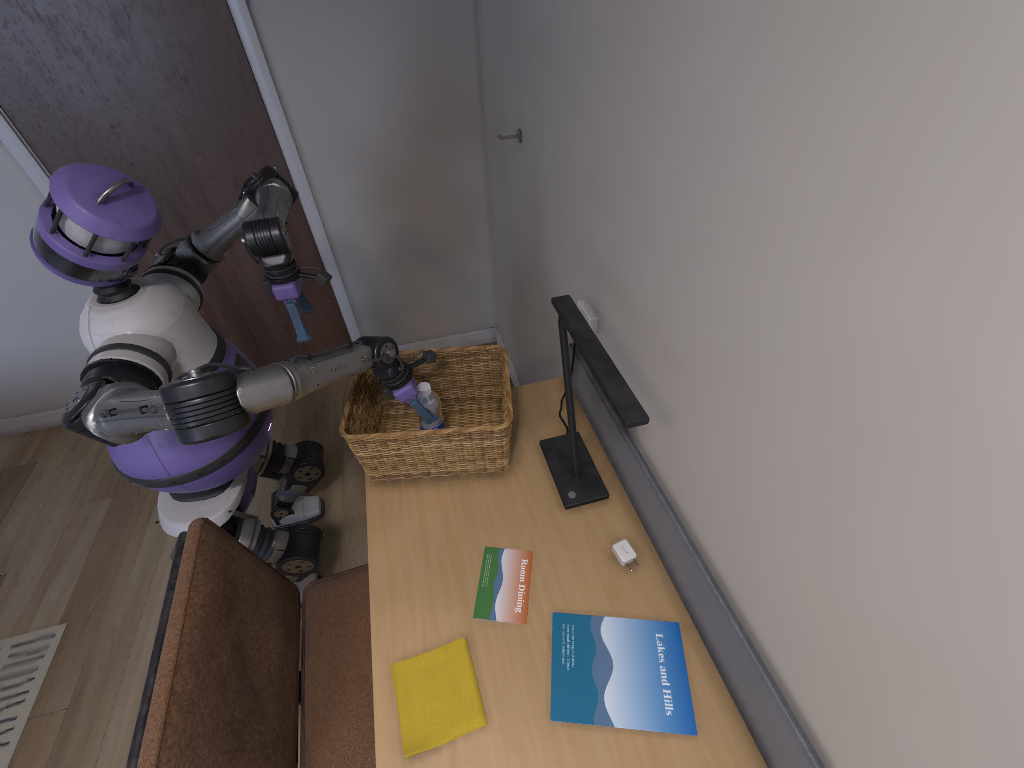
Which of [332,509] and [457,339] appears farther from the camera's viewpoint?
[457,339]

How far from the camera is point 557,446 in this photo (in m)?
1.120

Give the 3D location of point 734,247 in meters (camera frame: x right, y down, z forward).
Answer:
(0.290, -0.178, 0.572)

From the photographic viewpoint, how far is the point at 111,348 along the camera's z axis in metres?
0.829

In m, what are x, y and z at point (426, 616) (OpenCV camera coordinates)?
(-0.167, 0.455, 0.859)

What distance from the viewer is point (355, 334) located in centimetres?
233.6

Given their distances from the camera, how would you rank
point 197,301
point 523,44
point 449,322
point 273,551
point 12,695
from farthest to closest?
point 449,322, point 12,695, point 273,551, point 523,44, point 197,301

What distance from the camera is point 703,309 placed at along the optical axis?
0.662 meters

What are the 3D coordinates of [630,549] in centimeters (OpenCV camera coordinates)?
(24.8, 34.6, 91.8)

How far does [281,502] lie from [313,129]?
4.743ft

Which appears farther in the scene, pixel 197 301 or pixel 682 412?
pixel 197 301

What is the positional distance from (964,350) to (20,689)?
2461 mm

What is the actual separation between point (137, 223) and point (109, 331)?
0.246 meters

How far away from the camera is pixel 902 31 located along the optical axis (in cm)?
34.6

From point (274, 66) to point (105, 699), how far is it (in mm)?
2173

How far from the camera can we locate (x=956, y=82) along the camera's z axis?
320 millimetres

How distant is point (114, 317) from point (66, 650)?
4.725ft

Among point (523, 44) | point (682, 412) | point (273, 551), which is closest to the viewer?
point (682, 412)

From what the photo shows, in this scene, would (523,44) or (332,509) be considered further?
(332,509)

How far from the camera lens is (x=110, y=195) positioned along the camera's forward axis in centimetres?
73.4

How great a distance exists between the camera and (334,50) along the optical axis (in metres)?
1.541

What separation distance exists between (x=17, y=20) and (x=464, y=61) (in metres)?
1.348

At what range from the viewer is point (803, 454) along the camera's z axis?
0.531 meters
